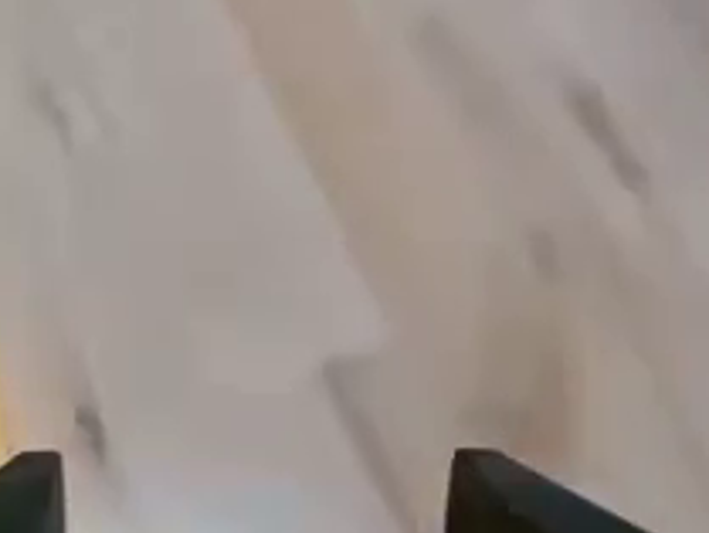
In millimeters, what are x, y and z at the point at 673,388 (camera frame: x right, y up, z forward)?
(72, -29, 272)

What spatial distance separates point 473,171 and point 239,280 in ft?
0.232

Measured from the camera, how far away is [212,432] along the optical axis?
23.4cm

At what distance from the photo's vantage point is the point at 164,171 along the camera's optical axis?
263 mm

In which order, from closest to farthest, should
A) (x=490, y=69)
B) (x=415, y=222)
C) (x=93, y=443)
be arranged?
(x=93, y=443)
(x=415, y=222)
(x=490, y=69)

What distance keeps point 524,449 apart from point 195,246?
87 millimetres

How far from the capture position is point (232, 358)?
0.244 m

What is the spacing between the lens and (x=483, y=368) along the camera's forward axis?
260mm

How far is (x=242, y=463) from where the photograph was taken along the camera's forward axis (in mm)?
232

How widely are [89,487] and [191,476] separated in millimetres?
22

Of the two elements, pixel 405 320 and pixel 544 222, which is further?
pixel 544 222

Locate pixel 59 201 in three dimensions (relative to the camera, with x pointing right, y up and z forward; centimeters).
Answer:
(-6.9, 1.5, 25.1)

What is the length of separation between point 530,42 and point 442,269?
0.267 ft

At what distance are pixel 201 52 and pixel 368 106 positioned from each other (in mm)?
45

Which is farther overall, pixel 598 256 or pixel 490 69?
pixel 490 69

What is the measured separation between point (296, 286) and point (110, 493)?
2.63 inches

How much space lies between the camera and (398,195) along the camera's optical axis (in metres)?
0.278

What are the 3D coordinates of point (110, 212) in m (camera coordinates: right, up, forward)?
(-0.058, 0.013, 0.254)

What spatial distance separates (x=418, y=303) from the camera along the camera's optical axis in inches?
10.42

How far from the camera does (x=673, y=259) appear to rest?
29.1 centimetres

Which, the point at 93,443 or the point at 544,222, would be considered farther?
the point at 544,222

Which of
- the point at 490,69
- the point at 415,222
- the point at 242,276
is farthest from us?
the point at 490,69

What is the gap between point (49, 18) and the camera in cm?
27.8
